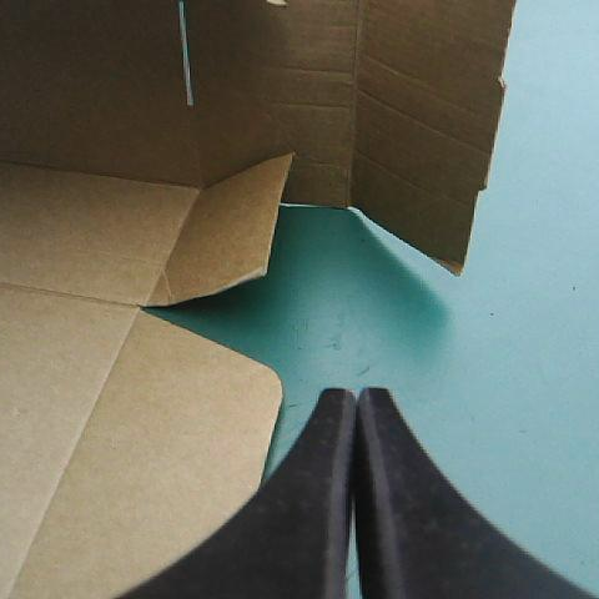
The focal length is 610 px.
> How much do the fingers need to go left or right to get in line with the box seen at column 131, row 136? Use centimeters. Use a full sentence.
The off-center distance of the box seen at column 131, row 136 from the gripper centerline is 13.8 cm to the left.
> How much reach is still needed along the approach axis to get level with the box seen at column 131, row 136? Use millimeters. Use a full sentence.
Looking down the gripper's axis, the fingertips are behind the box seen at column 131, row 136 by 291 mm.
